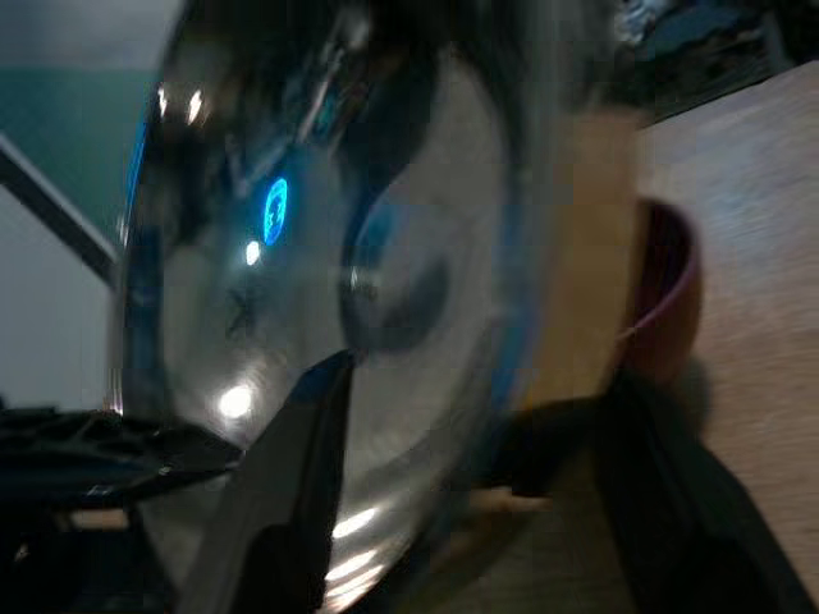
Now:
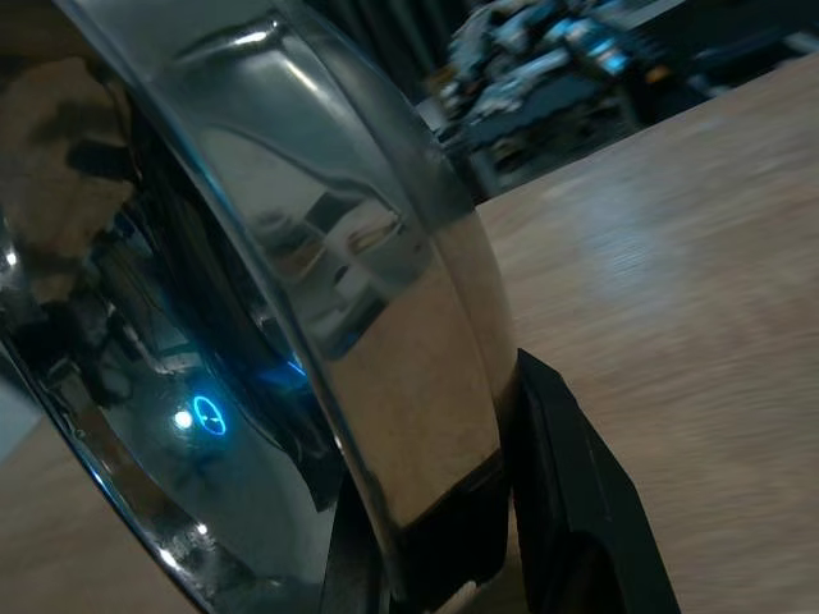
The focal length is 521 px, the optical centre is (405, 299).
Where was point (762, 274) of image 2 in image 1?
out of view
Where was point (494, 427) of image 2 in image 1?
on the gripper
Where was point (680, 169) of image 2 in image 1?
out of view
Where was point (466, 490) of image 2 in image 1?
on the gripper
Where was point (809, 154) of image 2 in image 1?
out of view
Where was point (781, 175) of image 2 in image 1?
out of view
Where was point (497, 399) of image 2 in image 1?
on the gripper
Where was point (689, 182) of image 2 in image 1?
out of view
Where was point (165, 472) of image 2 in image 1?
hidden
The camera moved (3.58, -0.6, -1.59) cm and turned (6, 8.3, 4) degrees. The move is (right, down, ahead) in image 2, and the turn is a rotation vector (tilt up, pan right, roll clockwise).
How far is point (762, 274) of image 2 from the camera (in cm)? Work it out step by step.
In image 1: out of view, so can't triangulate
Depth ~ 17.1 cm
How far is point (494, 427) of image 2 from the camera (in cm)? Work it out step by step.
In image 1: it moves with the camera, so can't triangulate
Depth ~ 7.0 cm
